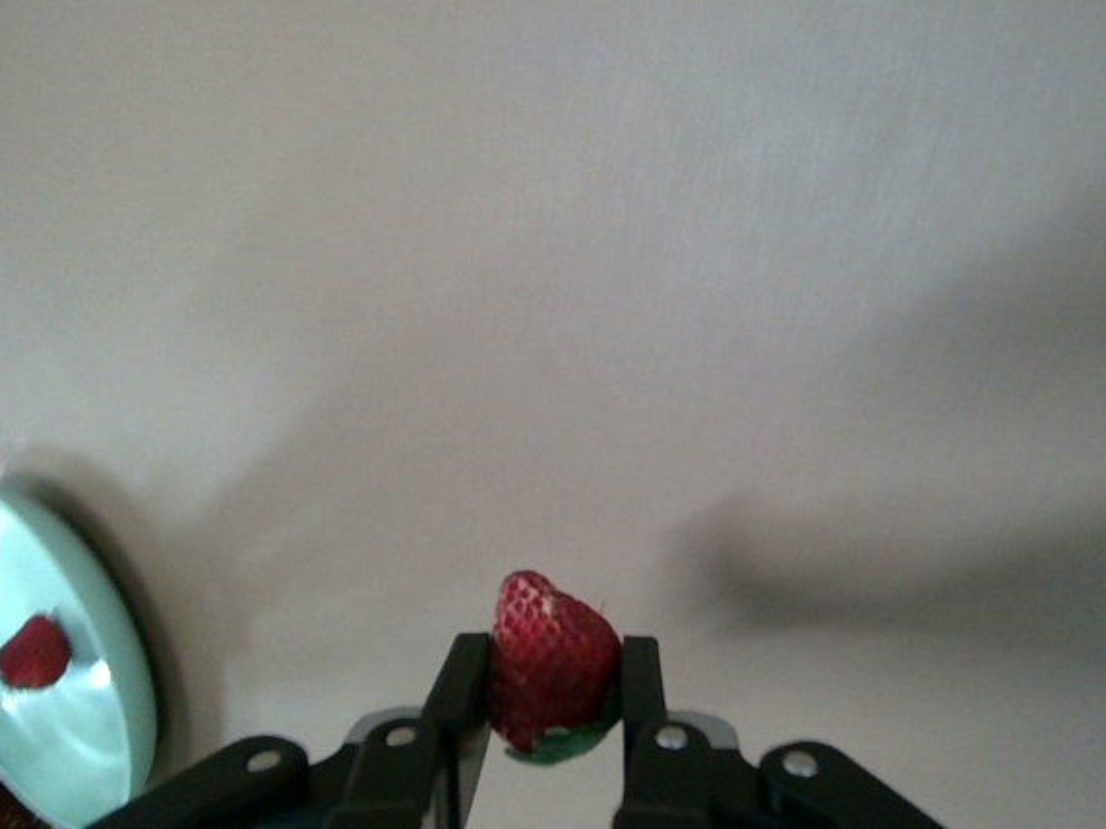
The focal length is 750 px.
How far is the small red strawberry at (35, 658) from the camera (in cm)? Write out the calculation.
Physical span ≈ 3.0 cm
Opposite edges: (14, 637), (56, 679)
Span in the image = √((56 - 14)² + (679 - 637)²) = 59 px
Depth = focal length × physical span / span in the image = 750 × 3.0 / 59 = 38.1 cm
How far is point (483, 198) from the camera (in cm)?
21.6
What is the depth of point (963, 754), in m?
0.186
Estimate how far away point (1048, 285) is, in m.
0.156
